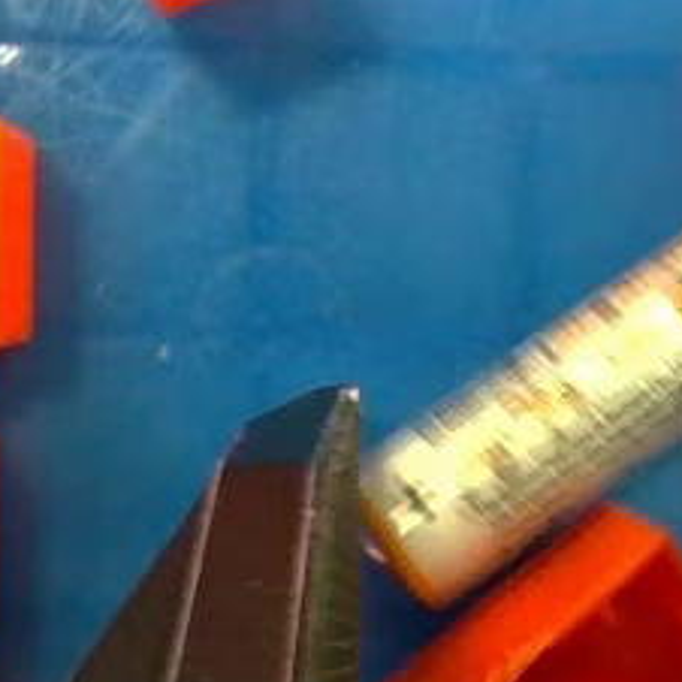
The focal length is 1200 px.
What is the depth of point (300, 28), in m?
0.122
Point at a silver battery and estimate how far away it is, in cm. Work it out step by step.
Pixel: (602, 393)
Edge pixels: (552, 325), (648, 457)
Apparent span = sqrt((648 - 552)^2 + (457 - 325)^2) = 163 px
Real span: about 1.6 cm
Distance = focal length * real span / apparent span = 1200 * 1.6 / 163 = 11.8 cm
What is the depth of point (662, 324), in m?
0.115
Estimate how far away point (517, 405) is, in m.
0.115
